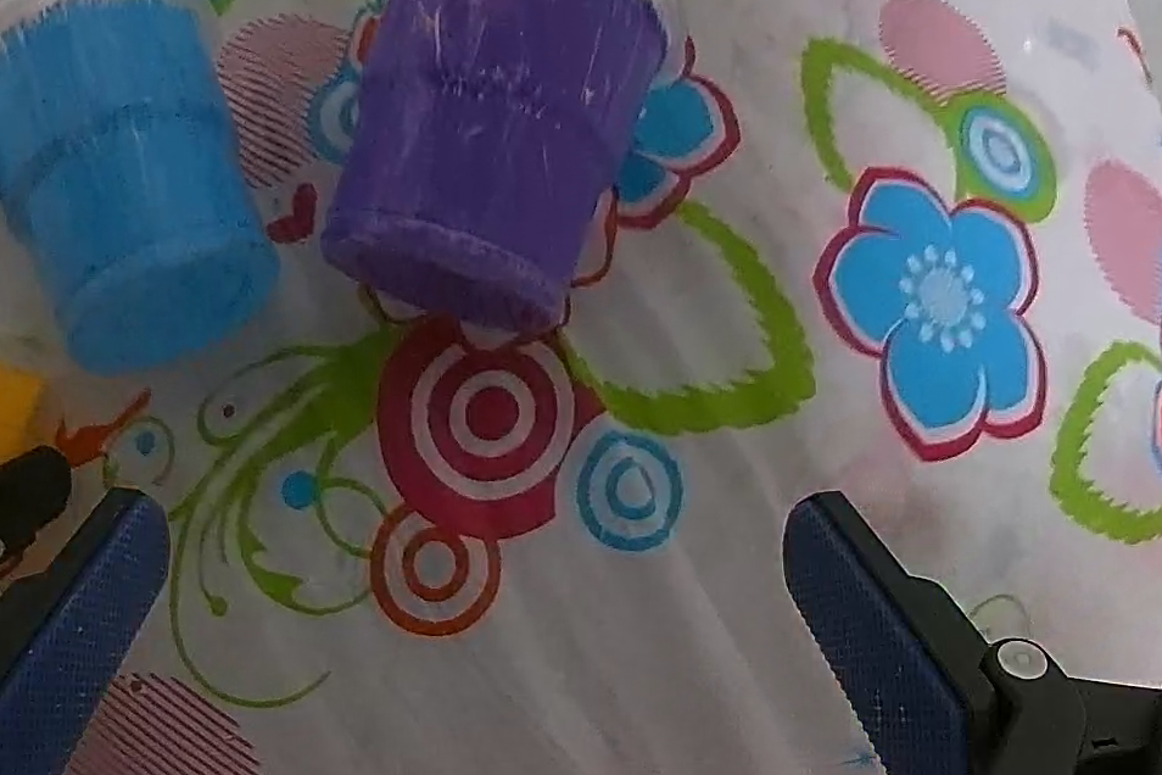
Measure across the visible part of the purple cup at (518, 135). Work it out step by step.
Actual span ≈ 6.0 cm
Endpoints: (359, 69), (619, 177)
Span in pixels = √((619 - 359)² + (177 - 69)²) = 282 px
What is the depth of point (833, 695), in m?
0.141
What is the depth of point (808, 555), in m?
0.103
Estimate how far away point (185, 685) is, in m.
0.148
